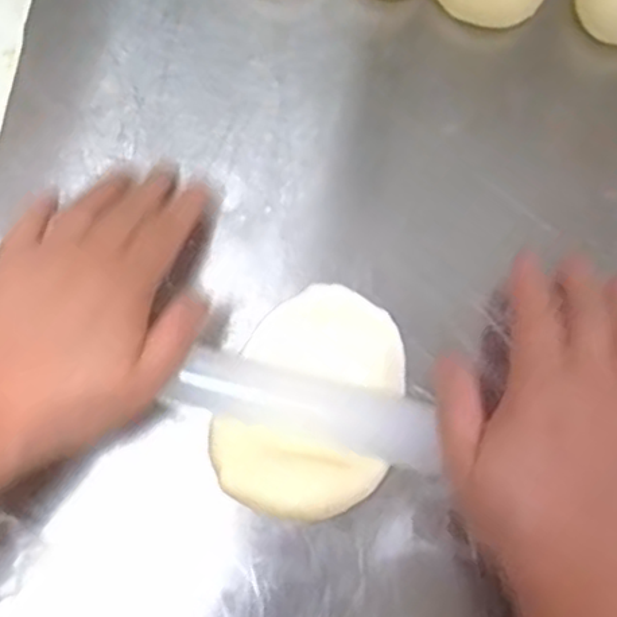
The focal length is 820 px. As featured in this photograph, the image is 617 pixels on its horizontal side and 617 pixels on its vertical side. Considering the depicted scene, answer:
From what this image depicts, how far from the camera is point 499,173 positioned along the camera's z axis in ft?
1.493

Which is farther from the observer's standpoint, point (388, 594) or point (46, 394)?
point (388, 594)

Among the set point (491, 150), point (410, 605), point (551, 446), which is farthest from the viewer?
point (491, 150)

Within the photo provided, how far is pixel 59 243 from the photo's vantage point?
38.4 cm

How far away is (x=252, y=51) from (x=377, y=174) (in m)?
0.101

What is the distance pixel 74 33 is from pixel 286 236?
0.561ft

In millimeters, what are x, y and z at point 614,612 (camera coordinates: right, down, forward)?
(112, 111, 301)

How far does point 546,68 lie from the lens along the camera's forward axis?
476 millimetres

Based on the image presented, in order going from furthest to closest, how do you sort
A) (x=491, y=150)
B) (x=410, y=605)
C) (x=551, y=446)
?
(x=491, y=150)
(x=410, y=605)
(x=551, y=446)

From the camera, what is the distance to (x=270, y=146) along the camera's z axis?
45.1 cm

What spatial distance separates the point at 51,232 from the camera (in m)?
0.388

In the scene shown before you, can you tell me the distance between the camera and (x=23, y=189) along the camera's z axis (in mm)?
440

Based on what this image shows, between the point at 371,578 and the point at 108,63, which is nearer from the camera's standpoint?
the point at 371,578

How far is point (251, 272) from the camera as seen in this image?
0.430 metres

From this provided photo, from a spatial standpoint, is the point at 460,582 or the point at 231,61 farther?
the point at 231,61

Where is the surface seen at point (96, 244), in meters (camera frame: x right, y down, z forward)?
(-0.100, -0.030, 0.385)

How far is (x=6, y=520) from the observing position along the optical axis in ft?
1.278

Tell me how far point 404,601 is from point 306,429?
93 millimetres

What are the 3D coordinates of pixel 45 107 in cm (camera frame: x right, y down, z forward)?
(-14.6, -11.1, 45.6)

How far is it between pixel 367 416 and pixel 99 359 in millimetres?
133

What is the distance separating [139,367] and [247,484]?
7.3 cm

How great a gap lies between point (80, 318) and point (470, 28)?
280mm

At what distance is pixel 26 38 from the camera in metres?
0.467
